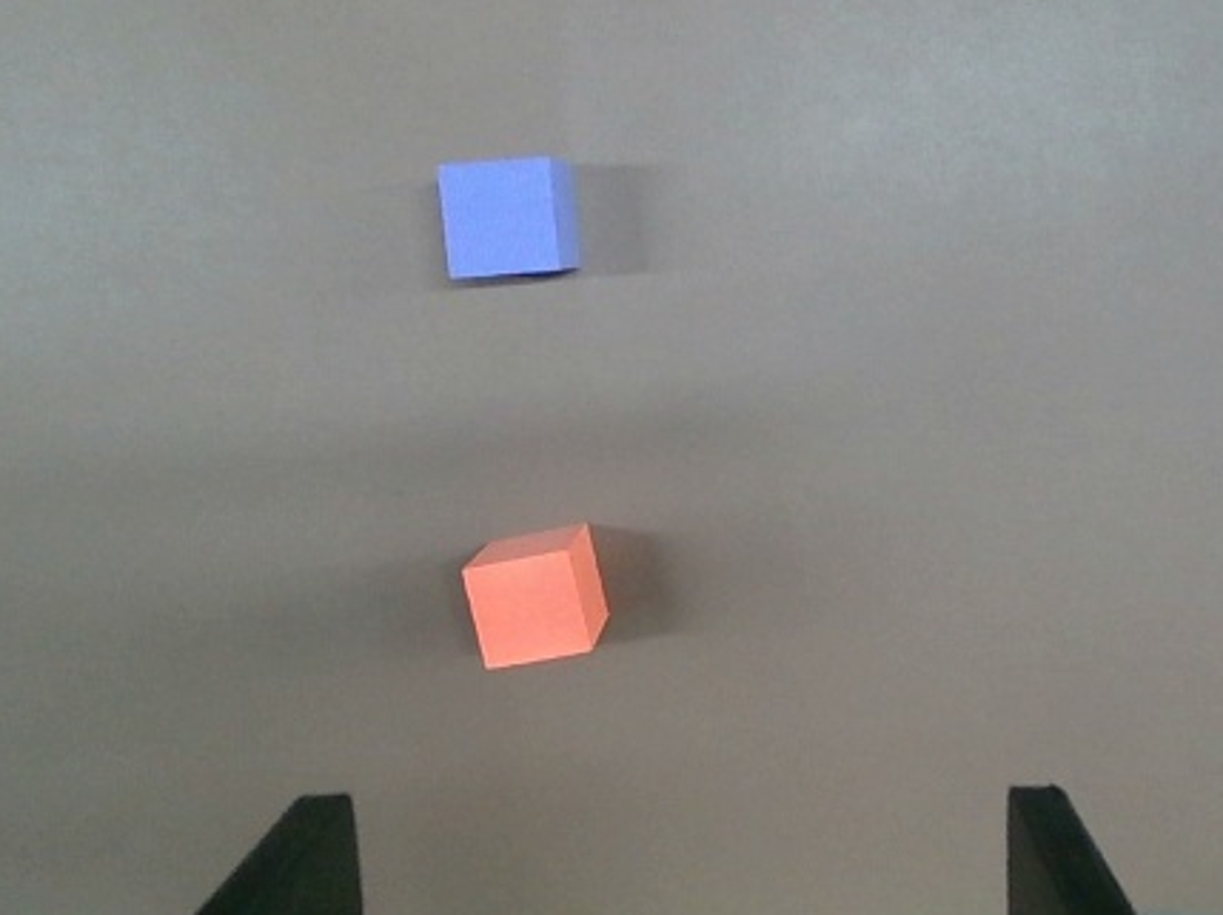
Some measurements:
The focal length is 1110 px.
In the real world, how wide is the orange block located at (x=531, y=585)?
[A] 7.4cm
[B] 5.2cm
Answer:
[A] 7.4cm
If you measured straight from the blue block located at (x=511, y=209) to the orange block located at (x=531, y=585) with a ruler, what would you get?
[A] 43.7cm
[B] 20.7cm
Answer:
[B] 20.7cm
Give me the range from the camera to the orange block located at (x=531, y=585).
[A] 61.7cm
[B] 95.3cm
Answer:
[A] 61.7cm
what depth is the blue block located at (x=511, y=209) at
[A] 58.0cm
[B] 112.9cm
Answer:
[A] 58.0cm
